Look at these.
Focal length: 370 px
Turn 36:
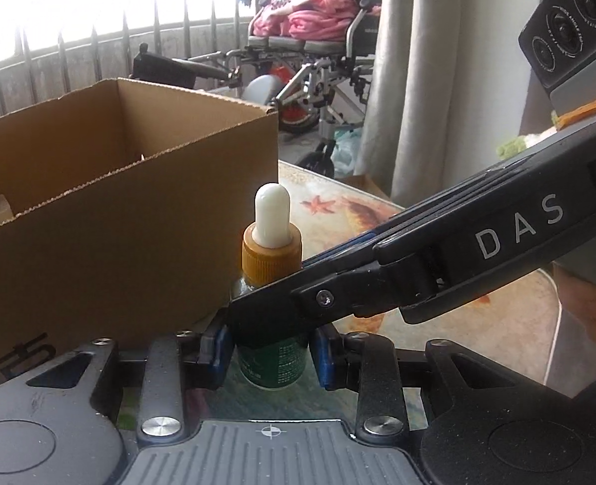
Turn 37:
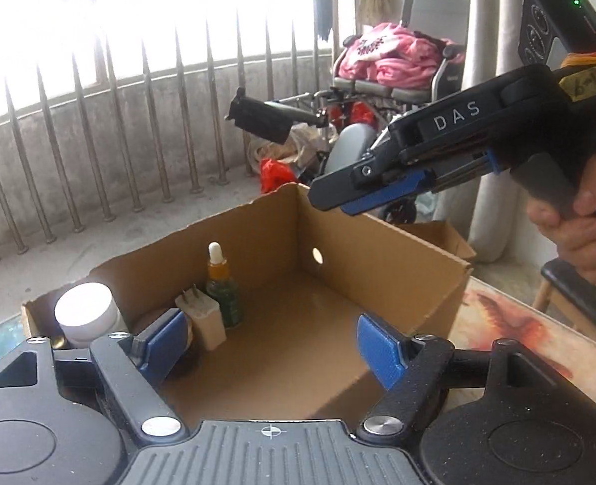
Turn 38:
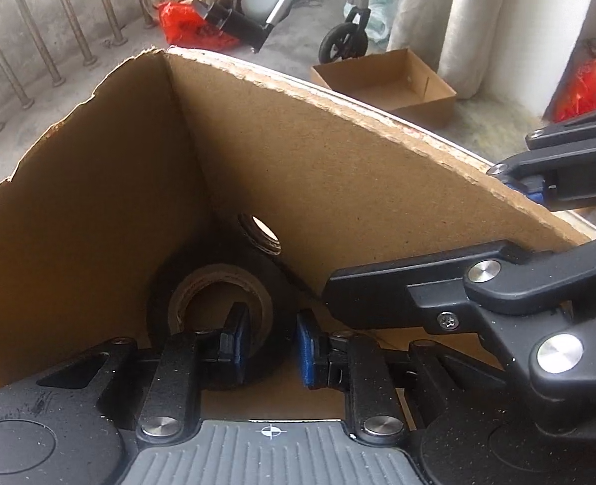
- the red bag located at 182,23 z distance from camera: 0.93 m
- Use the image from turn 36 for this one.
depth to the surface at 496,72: 0.85 m
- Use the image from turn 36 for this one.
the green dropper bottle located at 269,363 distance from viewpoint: 0.13 m
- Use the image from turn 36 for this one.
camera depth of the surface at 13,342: 0.12 m
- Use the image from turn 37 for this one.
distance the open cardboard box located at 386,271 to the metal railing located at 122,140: 1.42 m
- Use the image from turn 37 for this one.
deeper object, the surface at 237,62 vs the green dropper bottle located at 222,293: the surface at 237,62
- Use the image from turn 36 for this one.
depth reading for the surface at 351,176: 1.15 m
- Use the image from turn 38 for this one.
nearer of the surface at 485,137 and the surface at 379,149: the surface at 379,149
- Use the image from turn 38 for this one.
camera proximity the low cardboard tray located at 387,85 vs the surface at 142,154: the surface at 142,154
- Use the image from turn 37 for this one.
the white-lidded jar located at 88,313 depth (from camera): 0.26 m
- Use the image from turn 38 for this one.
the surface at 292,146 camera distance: 0.11 m
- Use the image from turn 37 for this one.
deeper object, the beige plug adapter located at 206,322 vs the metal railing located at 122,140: the metal railing
